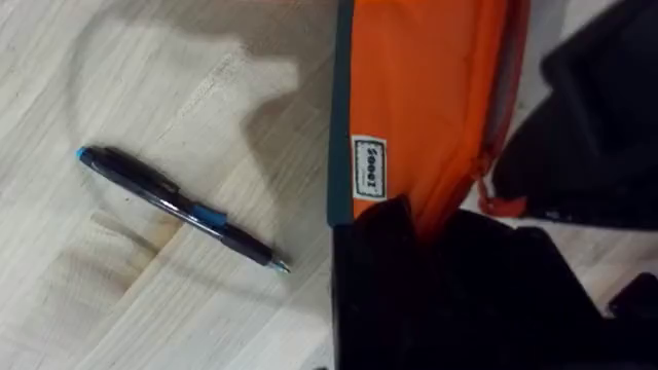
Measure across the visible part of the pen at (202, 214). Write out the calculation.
Real size ≈ 13.9 cm
Edge pixels: (83, 147), (282, 260)
Size in pixels = √((282 - 83)² + (260 - 147)²) = 229 px
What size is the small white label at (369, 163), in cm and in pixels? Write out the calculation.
Real size ≈ 3.5 cm
Edge pixels: (369, 137), (369, 199)
Size in pixels = 199 - 137 = 62 px
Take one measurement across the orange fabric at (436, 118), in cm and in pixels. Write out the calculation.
Real size ≈ 7.1 cm
Edge pixels: (351, 115), (486, 120)
Size in pixels = √((486 - 351)² + (120 - 115)²) = 135 px
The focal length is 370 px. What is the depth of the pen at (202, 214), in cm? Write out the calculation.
Distance from the camera = focal length · real size / size in pixels = 370 · 13.9 / 229 = 22.5 cm
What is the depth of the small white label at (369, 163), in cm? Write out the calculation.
Distance from the camera = focal length · real size / size in pixels = 370 · 3.5 / 62 = 20.9 cm
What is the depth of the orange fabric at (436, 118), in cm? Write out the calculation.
Distance from the camera = focal length · real size / size in pixels = 370 · 7.1 / 135 = 19.5 cm
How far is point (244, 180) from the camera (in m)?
0.241
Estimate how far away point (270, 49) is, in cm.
22.1
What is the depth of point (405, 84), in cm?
18.9
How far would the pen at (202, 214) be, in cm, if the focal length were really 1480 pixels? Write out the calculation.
Distance from the camera = focal length · real size / size in pixels = 1480 · 13.9 / 229 = 89.8 cm
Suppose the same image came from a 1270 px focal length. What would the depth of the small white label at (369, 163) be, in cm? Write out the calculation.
Distance from the camera = focal length · real size / size in pixels = 1270 · 3.5 / 62 = 71.7 cm
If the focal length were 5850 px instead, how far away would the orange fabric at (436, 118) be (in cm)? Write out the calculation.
Distance from the camera = focal length · real size / size in pixels = 5850 · 7.1 / 135 = 307.7 cm
